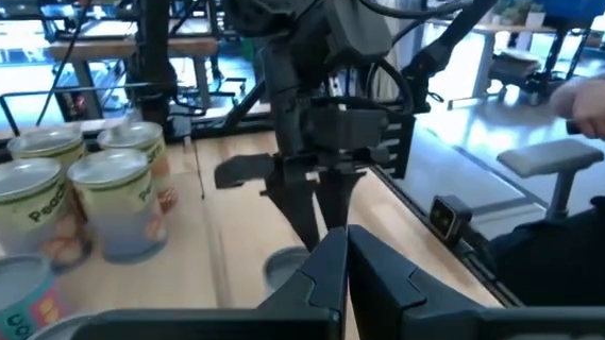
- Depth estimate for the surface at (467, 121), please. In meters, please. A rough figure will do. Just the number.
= 3.2
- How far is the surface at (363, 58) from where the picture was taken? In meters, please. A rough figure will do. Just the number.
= 0.3
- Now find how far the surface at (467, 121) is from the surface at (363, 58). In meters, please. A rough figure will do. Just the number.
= 3.3
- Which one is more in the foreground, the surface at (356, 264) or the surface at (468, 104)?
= surface at (356, 264)
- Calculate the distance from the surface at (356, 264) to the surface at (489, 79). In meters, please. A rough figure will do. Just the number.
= 4.3
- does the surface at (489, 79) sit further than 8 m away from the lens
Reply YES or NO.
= NO.
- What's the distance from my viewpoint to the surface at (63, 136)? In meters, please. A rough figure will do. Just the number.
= 0.4
